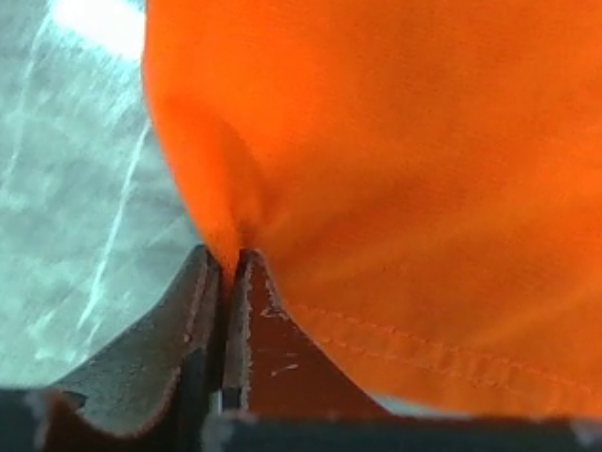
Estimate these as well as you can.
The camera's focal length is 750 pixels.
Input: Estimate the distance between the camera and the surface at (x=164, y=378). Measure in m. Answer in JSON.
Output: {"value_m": 0.084}
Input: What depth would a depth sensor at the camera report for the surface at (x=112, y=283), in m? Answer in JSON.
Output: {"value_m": 0.156}
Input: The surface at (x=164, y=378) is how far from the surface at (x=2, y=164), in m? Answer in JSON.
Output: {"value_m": 0.078}
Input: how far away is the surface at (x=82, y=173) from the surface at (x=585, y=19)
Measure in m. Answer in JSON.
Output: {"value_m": 0.097}
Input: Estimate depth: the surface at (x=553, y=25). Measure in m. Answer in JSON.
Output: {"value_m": 0.130}
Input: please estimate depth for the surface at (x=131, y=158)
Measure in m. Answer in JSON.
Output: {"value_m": 0.142}
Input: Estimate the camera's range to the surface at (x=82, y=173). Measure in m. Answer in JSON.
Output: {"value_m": 0.144}
